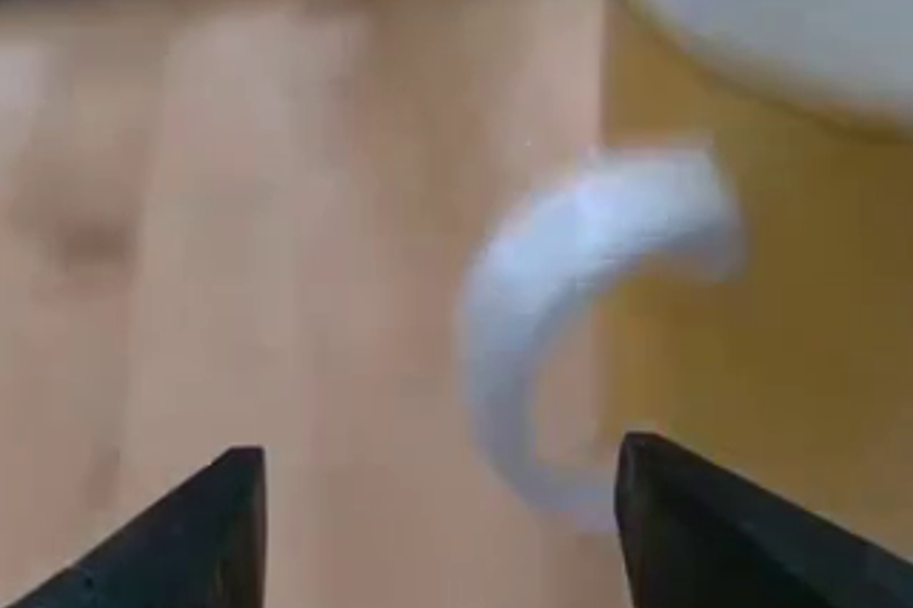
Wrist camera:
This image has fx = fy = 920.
Does the handle located at (643, 212) have to move left or right to be centred horizontally in the picture? Left
To line up with the mug located at (908, 206), should the gripper slide right or left? Right
Quick one: down or up in the image to get the gripper clear of the mug located at (908, 206)? Down
